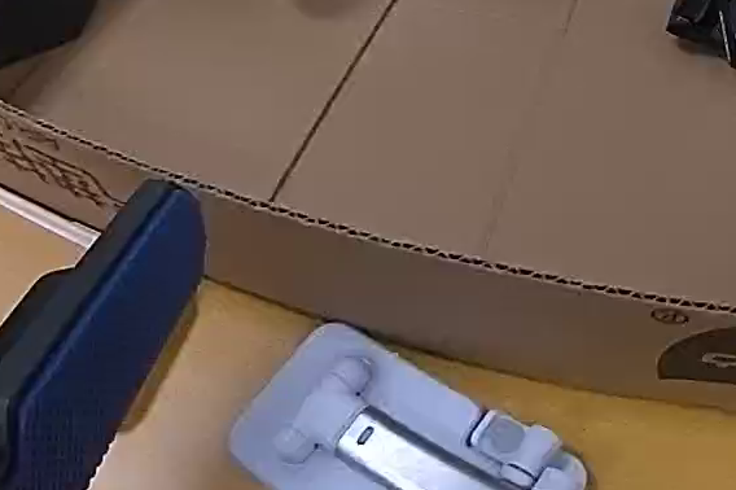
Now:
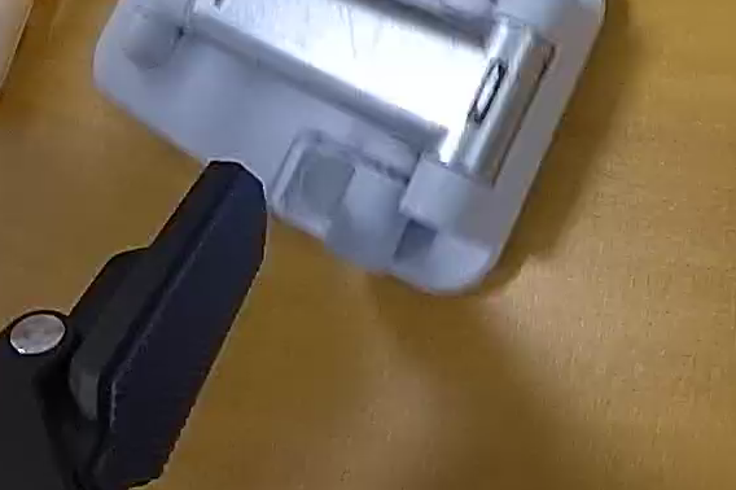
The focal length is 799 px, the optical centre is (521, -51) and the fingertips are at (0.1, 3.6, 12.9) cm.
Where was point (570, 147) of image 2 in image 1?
out of view
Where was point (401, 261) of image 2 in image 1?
out of view
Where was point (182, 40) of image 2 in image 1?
[317, 452]
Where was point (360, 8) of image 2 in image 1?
[451, 466]
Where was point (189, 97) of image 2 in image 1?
[320, 487]
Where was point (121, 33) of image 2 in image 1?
[268, 433]
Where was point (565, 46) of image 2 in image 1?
out of view
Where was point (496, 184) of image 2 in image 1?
out of view
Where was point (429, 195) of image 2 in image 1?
out of view
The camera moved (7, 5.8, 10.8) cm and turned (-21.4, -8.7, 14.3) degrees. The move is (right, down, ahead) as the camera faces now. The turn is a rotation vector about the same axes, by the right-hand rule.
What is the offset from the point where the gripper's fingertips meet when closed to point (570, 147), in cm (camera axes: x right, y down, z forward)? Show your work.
In image 1: out of view, so can't triangulate
Depth ≈ 13.3 cm
Right of the camera = (x − centre x) × depth / focal length = (570 − 521) × 13.3 / 799 = 0.8 cm
Down from the camera = (y − centre y) × depth / focal length = (147 − (-51)) × 13.3 / 799 = 3.3 cm
Offset = (right, down, depth) − fingertips = (0.8, 3.3, 13.3) − (0.1, 3.6, 12.9) = (0.7, -0.3, 0.4) cm
Between the fingers? yes
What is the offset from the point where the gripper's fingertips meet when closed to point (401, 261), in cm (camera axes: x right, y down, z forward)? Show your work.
In image 1: out of view, so can't triangulate
Depth ≈ 12.1 cm
Right of the camera ≈ -1.9 cm
Down from the camera ≈ 5.0 cm
Offset = (right, down, depth) − fingertips = (-1.9, 5.0, 12.1) − (0.1, 3.6, 12.9) = (-2.0, 1.4, -0.8) cm
Between the fingers? maybe
